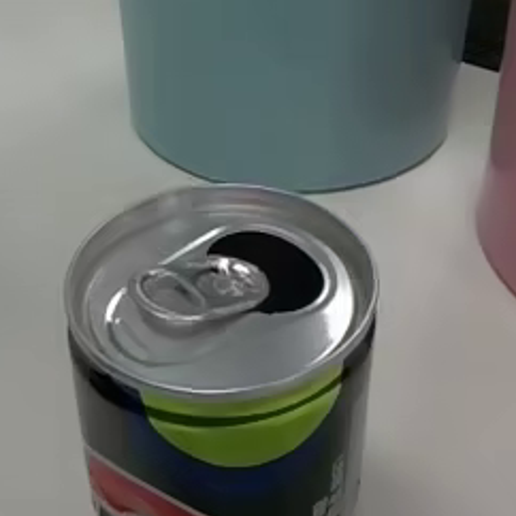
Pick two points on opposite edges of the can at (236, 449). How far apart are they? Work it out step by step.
Actual size ≈ 4.8 cm
Opposite edges: (86, 449), (361, 449)
Size in the image = 361 - 86 = 275 px
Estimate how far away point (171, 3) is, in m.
0.303
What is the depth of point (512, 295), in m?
0.289
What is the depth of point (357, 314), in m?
0.135
